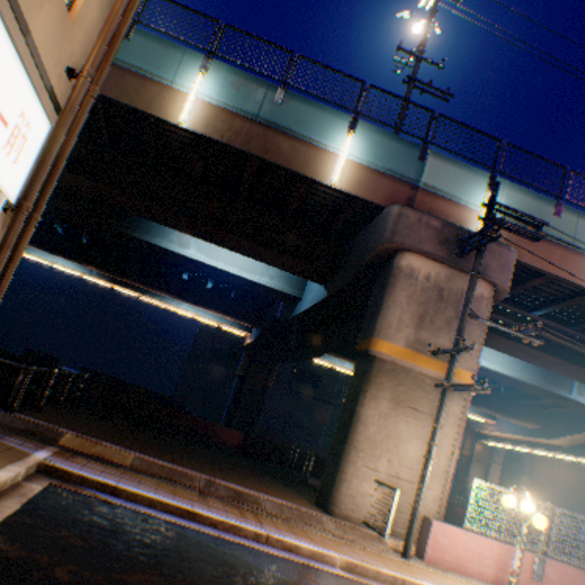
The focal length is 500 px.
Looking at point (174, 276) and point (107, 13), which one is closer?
point (107, 13)

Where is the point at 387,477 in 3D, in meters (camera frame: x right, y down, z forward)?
(2.53, 5.05, 13.82)

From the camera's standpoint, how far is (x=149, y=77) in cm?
1506

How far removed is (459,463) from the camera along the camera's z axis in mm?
47306

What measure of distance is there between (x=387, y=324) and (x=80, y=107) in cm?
974

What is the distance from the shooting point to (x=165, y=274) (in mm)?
33951

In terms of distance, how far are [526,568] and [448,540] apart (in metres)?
2.15

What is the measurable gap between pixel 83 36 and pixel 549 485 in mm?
48689

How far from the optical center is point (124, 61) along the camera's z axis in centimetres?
1495

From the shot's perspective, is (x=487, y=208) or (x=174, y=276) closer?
(x=487, y=208)

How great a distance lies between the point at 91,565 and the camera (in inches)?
221

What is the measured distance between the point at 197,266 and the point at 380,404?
13392 millimetres

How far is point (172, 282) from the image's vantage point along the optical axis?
111 ft

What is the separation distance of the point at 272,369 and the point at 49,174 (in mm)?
37549

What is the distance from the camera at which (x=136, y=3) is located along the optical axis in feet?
30.3

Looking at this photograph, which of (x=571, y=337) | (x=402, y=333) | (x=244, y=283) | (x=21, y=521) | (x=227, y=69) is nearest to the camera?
(x=21, y=521)

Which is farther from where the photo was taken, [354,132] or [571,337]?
[571,337]

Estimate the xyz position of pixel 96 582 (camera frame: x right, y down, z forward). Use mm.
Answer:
(-2116, 3112, 5220)

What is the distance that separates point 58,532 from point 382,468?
9498 millimetres

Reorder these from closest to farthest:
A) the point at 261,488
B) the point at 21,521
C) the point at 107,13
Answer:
the point at 21,521, the point at 107,13, the point at 261,488

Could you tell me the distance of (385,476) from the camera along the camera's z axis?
1381cm

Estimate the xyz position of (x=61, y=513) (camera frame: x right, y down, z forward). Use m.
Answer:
(-3.34, 3.19, 6.98)

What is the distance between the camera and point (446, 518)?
23550mm
